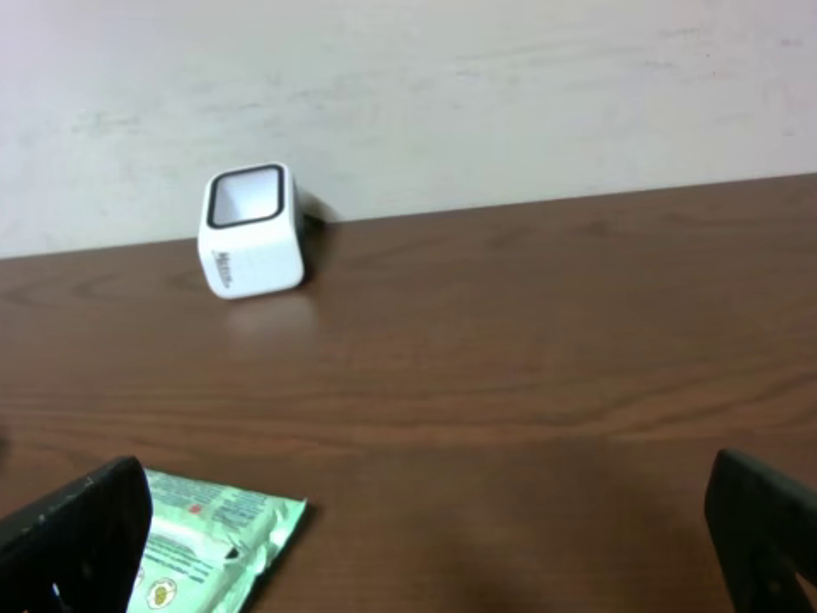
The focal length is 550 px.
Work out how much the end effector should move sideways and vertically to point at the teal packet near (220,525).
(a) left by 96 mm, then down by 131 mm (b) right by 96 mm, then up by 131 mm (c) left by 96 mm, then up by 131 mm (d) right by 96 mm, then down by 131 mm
a
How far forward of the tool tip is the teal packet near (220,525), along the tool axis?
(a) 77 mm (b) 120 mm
b
